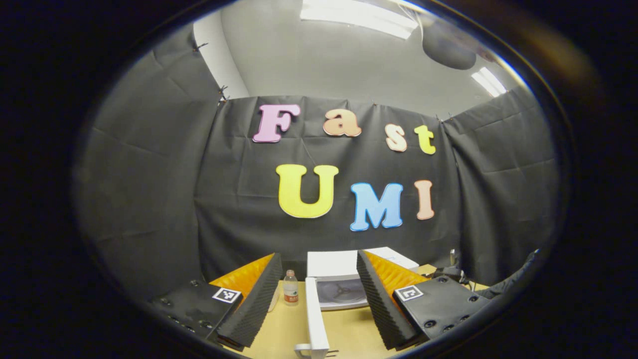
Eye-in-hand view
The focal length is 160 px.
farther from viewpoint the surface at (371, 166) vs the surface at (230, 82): surface at (230, 82)
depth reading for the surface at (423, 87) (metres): 1.655
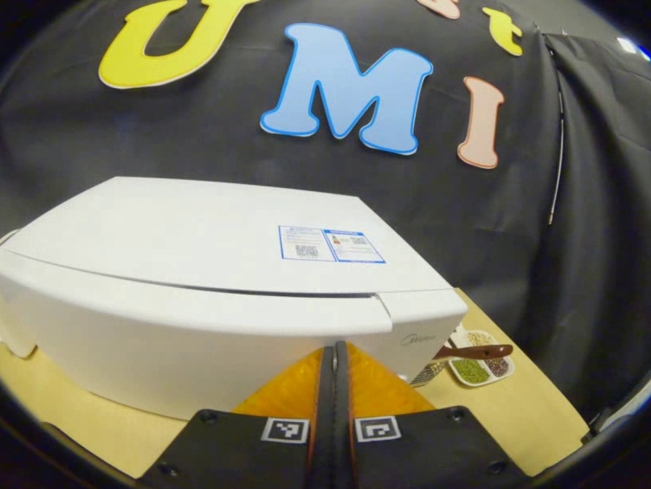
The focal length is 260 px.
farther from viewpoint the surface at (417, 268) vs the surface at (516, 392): surface at (516, 392)
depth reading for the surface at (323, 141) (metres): 0.491
